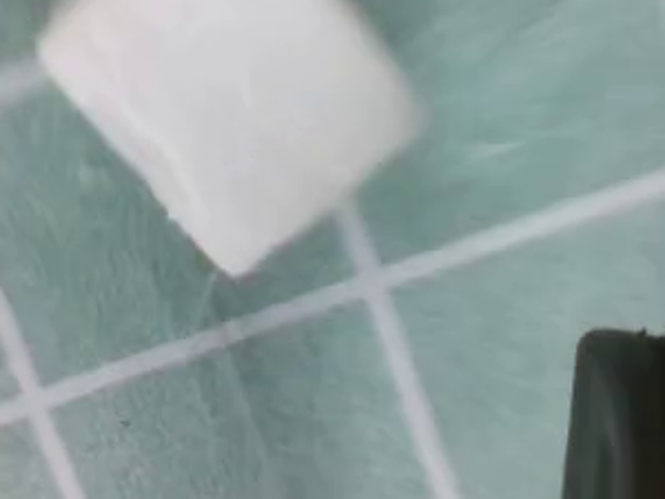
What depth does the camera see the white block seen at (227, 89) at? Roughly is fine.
about 14 cm
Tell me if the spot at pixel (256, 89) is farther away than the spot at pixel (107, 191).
no
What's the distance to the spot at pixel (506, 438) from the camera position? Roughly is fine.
about 18 cm
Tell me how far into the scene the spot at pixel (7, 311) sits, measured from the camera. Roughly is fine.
about 18 cm
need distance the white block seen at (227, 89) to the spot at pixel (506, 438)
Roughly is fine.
about 7 cm
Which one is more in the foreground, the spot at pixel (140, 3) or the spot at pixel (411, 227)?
the spot at pixel (140, 3)
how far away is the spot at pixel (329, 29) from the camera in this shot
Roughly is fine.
about 13 cm
